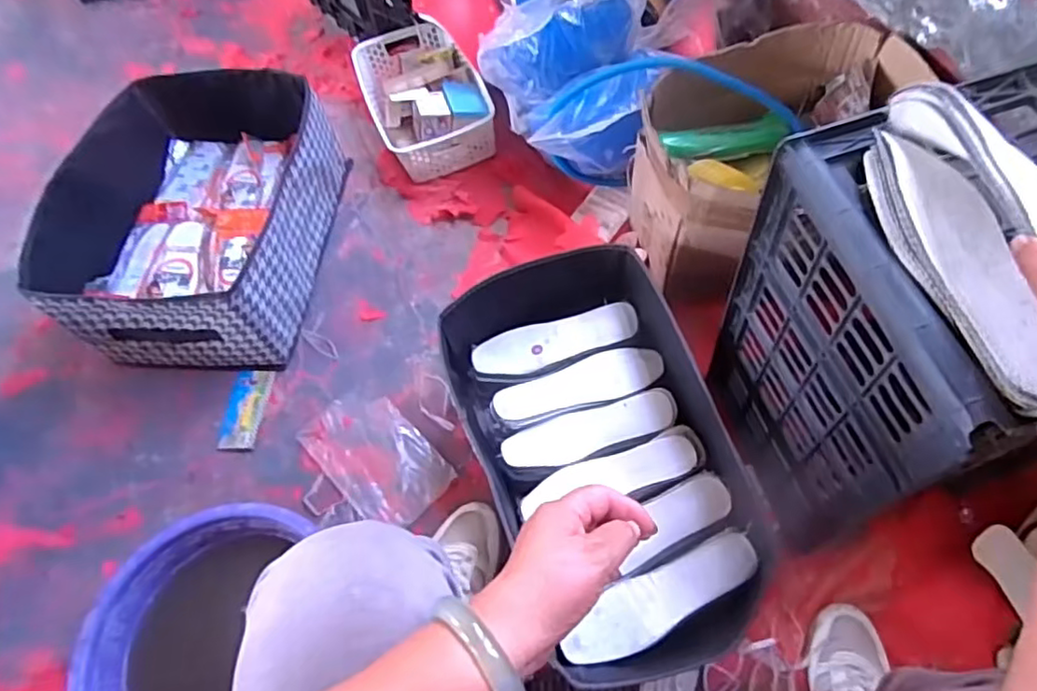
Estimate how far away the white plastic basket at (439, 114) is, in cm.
115.2
